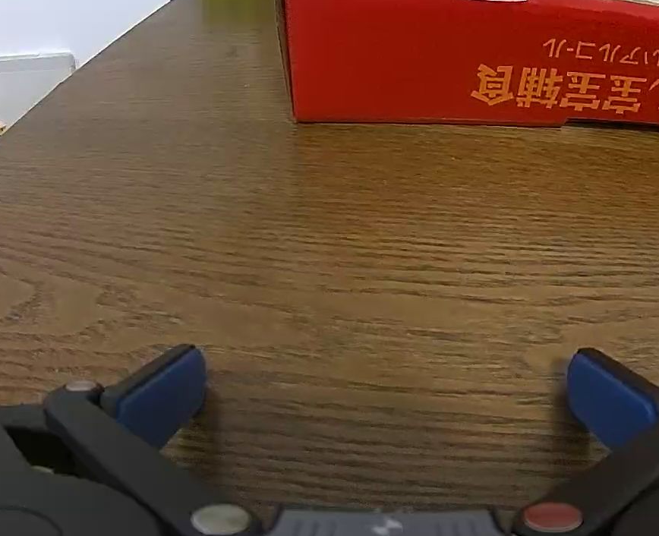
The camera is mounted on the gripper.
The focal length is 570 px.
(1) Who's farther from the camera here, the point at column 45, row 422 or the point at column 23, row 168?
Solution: The point at column 23, row 168
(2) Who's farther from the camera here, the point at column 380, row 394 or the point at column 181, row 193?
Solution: The point at column 181, row 193
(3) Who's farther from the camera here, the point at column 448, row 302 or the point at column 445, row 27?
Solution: The point at column 445, row 27
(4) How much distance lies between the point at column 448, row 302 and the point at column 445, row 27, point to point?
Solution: 4.7 in
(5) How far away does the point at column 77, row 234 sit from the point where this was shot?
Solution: 8.5 in
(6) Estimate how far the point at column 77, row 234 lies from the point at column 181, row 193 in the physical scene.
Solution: 1.9 in
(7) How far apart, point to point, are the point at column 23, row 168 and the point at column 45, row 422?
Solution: 8.4 in
